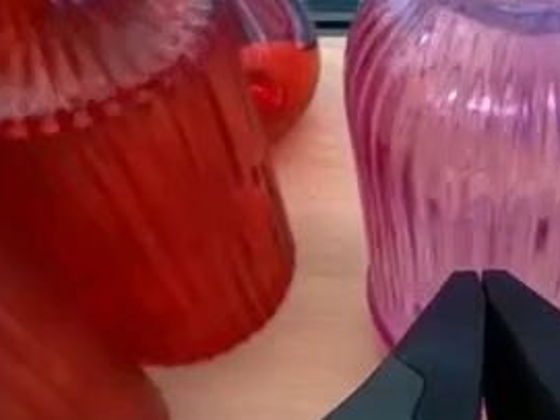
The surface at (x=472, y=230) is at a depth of eleven centimetres.
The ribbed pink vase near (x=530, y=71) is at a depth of ten centimetres.
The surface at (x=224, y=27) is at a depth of thirteen centimetres.
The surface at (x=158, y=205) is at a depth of fourteen centimetres.
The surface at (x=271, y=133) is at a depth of twenty-two centimetres.
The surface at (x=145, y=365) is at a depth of nineteen centimetres.
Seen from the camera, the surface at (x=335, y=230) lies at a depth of twenty centimetres.
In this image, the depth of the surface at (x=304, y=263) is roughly twenty centimetres.
